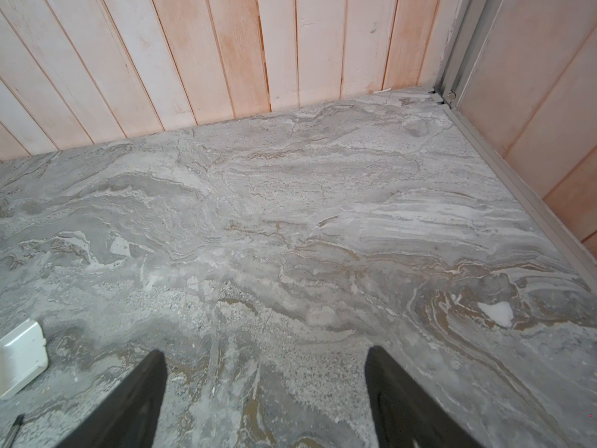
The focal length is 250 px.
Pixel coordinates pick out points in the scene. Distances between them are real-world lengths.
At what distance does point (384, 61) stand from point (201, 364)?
0.45m

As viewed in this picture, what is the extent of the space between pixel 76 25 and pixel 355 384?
52.0 cm

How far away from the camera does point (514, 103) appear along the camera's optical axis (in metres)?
0.34

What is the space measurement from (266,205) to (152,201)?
6.05 inches

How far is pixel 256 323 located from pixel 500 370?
17.3 centimetres

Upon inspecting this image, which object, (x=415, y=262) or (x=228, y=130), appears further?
(x=228, y=130)

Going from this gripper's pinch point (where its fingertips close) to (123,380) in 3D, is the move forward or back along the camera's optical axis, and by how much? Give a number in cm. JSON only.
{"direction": "back", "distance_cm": 2.4}

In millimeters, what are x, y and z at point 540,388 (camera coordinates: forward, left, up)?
(187, -153, -99)

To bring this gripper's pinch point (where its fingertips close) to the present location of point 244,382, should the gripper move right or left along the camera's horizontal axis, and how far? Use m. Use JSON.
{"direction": "left", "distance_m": 0.027}

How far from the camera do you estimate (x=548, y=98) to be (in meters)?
0.30

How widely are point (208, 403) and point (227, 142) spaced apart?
30.4cm

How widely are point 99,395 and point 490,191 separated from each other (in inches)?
15.57

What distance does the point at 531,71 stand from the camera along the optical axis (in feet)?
1.03

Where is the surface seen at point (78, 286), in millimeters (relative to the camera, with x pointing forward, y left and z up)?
(238, 235, -63)

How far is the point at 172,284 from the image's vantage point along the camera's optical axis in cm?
23.5

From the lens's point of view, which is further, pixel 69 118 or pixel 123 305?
pixel 69 118

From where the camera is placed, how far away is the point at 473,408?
0.591 feet

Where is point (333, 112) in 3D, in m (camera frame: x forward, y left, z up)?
(0.383, -0.049, 0.156)

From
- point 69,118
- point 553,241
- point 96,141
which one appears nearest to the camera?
point 553,241

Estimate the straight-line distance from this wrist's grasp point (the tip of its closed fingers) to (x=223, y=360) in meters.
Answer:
0.12

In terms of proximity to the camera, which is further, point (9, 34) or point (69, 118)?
point (69, 118)

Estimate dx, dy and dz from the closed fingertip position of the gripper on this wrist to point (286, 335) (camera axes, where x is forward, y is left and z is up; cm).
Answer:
(11.3, -0.3, -3.6)

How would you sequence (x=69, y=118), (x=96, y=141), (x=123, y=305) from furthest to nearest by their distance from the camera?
(x=96, y=141) > (x=69, y=118) > (x=123, y=305)

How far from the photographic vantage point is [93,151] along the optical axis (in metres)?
0.38

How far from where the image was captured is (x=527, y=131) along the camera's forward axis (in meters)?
0.33

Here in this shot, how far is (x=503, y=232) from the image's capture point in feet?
0.83

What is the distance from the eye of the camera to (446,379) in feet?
0.62
